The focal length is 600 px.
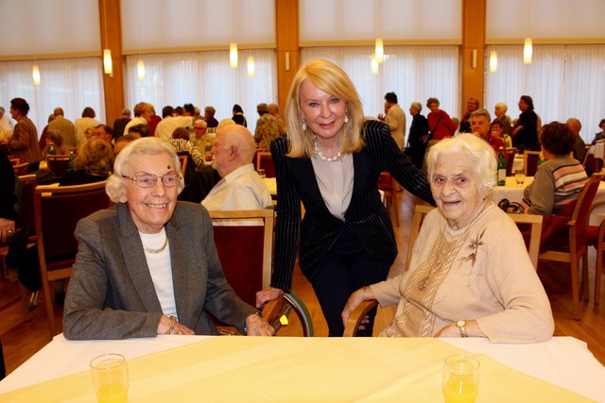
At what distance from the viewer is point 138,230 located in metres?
1.96

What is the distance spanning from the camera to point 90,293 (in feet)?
5.76

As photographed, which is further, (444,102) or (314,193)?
(444,102)

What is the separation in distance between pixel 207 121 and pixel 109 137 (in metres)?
4.50

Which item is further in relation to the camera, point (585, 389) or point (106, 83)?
point (106, 83)

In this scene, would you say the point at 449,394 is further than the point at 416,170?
No

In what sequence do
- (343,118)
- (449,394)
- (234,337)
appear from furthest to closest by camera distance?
(343,118) > (234,337) > (449,394)

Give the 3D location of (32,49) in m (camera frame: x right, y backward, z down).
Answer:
(-6.22, -13.91, -3.51)

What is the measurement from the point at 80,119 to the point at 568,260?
9.52 meters

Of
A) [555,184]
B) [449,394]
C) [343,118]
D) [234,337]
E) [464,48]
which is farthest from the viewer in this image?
[464,48]

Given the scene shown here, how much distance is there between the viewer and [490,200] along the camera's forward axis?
1950 mm

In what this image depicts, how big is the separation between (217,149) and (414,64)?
10.3 metres

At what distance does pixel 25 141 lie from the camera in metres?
8.23

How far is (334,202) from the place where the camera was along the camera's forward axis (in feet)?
7.70

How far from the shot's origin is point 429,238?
2.07 meters

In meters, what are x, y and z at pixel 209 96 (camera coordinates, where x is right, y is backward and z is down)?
(-2.10, -13.59, -2.36)

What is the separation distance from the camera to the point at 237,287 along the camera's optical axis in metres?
2.51

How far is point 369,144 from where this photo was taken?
2338 mm

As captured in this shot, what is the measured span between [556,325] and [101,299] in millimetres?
3164

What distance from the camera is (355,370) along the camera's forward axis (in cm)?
135

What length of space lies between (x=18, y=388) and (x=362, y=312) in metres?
1.16

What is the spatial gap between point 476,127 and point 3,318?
4.22m

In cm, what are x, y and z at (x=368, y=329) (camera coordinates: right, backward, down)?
(26, -243, 52)
